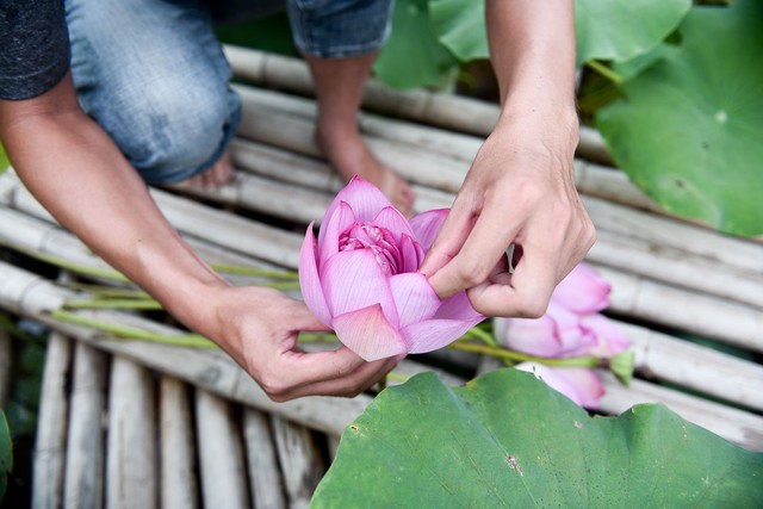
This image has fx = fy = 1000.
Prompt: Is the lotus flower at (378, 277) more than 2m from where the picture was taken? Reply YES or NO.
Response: NO

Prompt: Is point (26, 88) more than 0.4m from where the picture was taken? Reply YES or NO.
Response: YES

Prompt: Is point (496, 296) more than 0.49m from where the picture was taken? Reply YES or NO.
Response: YES

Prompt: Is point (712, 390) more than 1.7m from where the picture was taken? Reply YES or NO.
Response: NO

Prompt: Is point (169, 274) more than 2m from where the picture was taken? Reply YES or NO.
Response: NO

